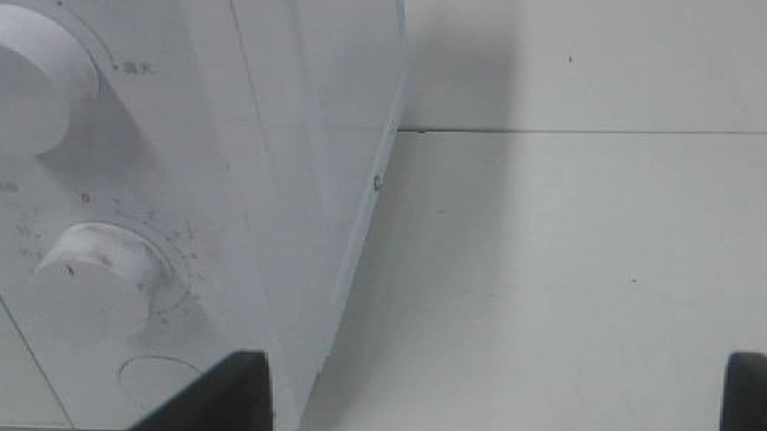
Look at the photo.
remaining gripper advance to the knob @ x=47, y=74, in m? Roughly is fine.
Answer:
0.10 meters
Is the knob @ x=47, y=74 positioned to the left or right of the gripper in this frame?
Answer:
Left
